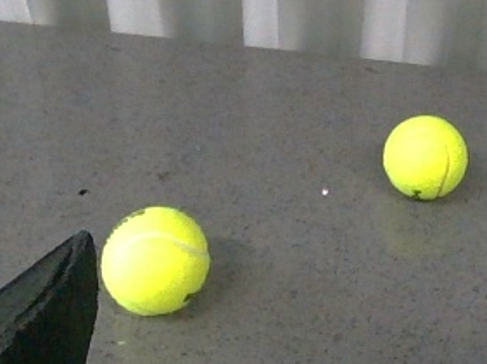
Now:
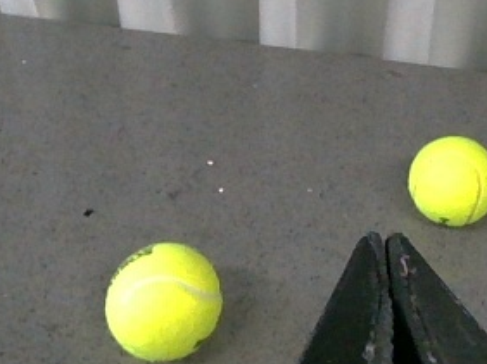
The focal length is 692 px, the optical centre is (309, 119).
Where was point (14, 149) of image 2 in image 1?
[11, 138]
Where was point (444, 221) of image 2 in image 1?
[417, 194]
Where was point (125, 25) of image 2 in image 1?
[115, 28]
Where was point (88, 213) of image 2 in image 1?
[83, 192]
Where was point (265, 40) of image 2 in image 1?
[249, 41]
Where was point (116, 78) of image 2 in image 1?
[107, 76]
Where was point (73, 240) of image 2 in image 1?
[68, 216]
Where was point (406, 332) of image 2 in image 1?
on the gripper
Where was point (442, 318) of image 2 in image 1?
on the gripper
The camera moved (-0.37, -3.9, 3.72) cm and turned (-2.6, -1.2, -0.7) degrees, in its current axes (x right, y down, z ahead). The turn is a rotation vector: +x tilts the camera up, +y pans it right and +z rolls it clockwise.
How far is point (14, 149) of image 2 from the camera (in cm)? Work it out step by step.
Match in image 1: (11, 138)
Lens distortion: small
Corrected for the turn = (11, 138) rotated by (2.6, 1.2, 0.7) degrees = (28, 103)
Shift in y = 103 - 149 = -46 px
Pixels from centre = 103 - 119 = -16 px
Depth = (focal length * move down - pixels from centre * move ahead) / shift = (692 * (-3.9) - (-16) * 3.72) / (-46) = (-2698.8 - (-59.52)) / (-46) = -2639.28 / (-46) = 57.4 cm
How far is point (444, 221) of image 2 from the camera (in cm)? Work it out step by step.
Match in image 1: (417, 194)
Lens distortion: small
Corrected for the turn = (417, 194) rotated by (2.6, 1.2, 0.7) degrees = (431, 164)
Shift in y = 164 - 221 = -57 px
Pixels from centre = 164 - 119 = 45 px
Depth = (focal length * move down - pixels from centre * move ahead) / shift = (692 * (-3.9) - 45 * 3.72) / (-57) = (-2698.8 - 167.4) / (-57) = -2866.2 / (-57) = 50.3 cm
